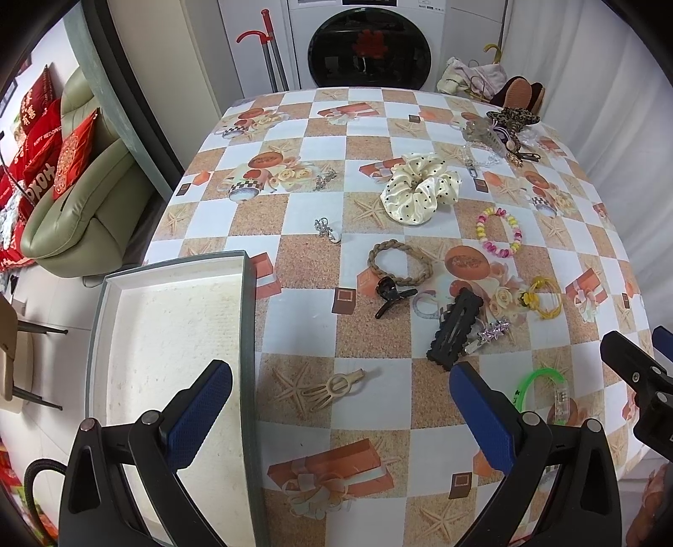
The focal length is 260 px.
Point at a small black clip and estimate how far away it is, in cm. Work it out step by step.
Location: (386, 289)
Edge pixels: (380, 280), (395, 302)
Apparent span = sqrt((395 - 380)^2 + (302 - 280)^2) = 27 px
True span: about 2.4 cm
Distance from the camera = focal length * true span / apparent span = 260 * 2.4 / 27 = 23.1 cm
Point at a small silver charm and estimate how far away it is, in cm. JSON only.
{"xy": [323, 230], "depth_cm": 27.4}
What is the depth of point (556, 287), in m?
0.233
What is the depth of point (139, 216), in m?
0.905
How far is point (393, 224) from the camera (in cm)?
27.5
